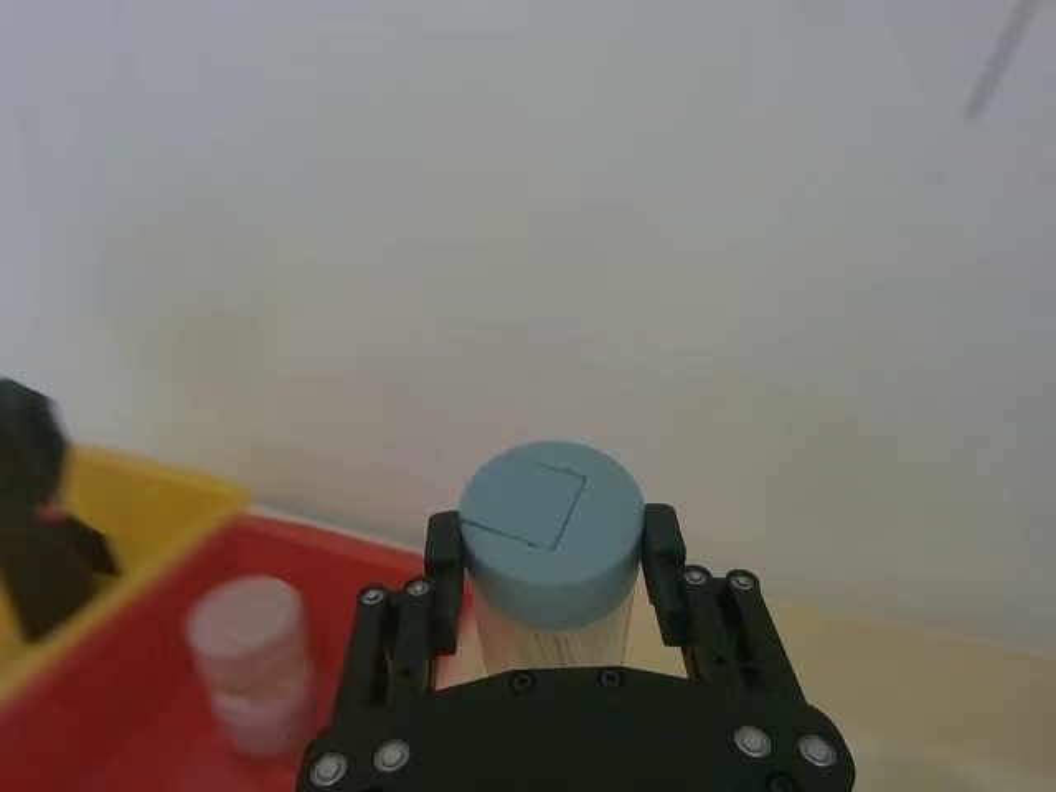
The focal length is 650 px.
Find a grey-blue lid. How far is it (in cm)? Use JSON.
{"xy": [551, 510], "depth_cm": 16.6}
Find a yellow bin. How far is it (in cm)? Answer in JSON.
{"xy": [155, 510], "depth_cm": 43.8}
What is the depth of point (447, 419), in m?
0.43
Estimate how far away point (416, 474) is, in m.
0.46
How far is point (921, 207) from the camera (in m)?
0.28
